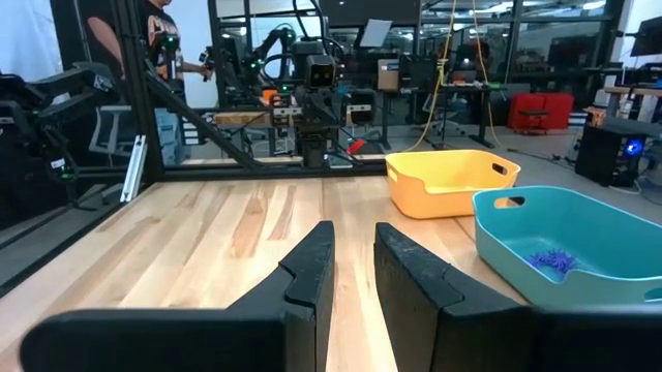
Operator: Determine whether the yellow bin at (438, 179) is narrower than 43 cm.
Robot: Yes.
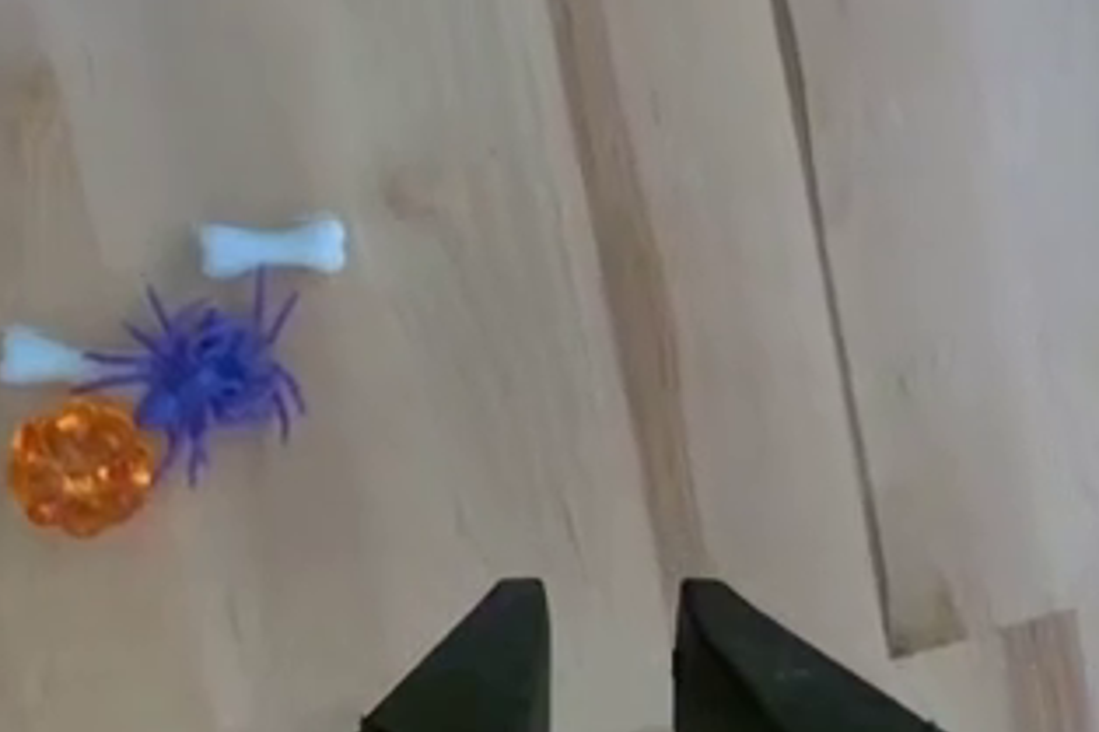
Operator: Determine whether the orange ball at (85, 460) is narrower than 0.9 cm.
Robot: No.
